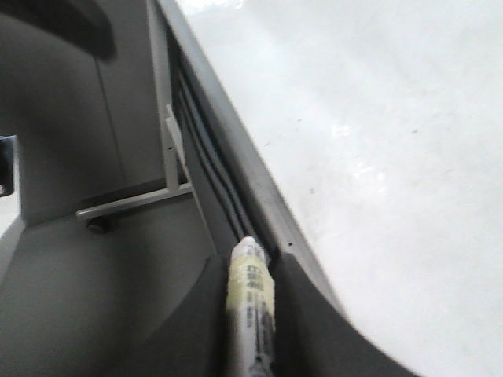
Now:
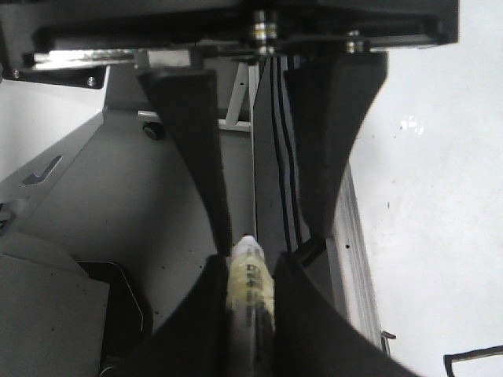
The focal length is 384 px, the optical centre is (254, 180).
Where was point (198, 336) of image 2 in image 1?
on the gripper
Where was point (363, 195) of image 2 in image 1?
[288, 192]
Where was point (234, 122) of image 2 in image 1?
[176, 188]
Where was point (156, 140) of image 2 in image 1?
[105, 234]
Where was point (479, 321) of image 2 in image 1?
[425, 260]
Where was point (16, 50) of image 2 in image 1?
moved
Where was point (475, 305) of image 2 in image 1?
[416, 247]
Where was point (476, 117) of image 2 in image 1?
[353, 86]
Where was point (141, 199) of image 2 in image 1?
[106, 299]
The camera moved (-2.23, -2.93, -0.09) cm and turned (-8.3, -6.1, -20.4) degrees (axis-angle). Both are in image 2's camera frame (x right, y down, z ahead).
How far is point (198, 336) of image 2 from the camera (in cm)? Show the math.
Match in image 1: it moves with the camera, so can't triangulate
Depth by eye ≈ 7.3 cm
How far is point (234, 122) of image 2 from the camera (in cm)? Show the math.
Match in image 1: (176, 188)
Lens distortion: small
Without the rotation = (176, 188) rotated by (8.3, 6.1, 20.4) degrees = (228, 113)
Parallax in y = 113 - 122 = -9 px, too small to triangulate
Depth by eye ≈ 125.5 cm
